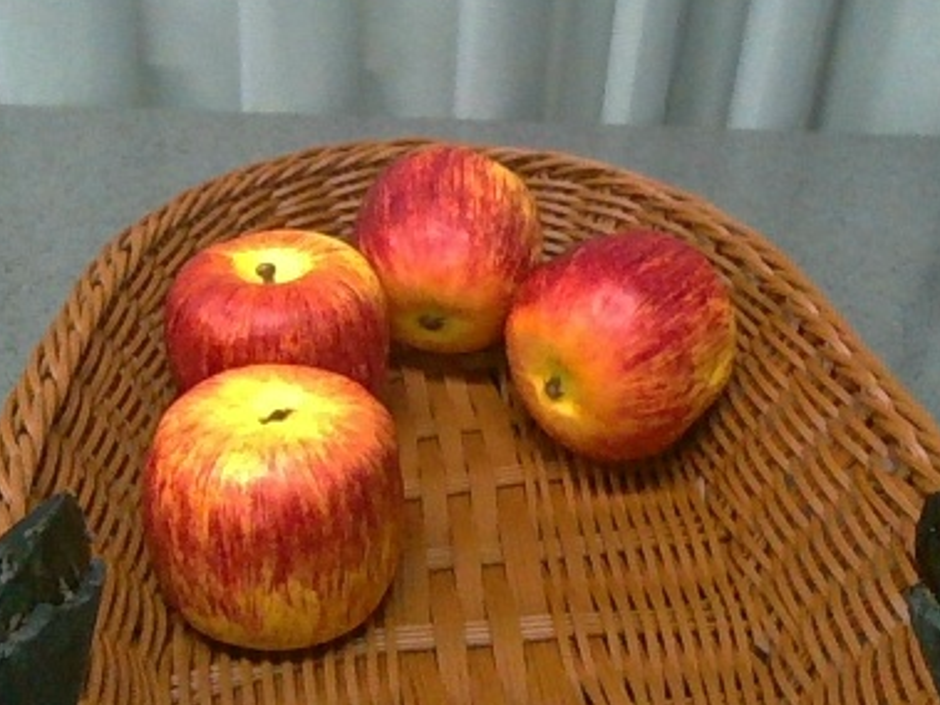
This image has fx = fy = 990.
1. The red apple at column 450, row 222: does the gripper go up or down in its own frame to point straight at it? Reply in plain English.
In the tool frame, pointing straight at the red apple at column 450, row 222 requires the gripper to move down.
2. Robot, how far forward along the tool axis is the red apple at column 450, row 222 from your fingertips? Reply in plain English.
In the pointing direction, the distance still to close between the jaws and the red apple at column 450, row 222 is 23.2 cm.
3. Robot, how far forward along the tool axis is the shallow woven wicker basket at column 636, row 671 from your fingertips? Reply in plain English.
In the pointing direction, the distance still to close between the jaws and the shallow woven wicker basket is 9.6 cm.
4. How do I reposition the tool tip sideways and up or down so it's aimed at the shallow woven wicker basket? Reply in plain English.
To center the shallow woven wicker basket on the tool axis, the gripper moves 5.3 cm to the right and 14.1 cm down.
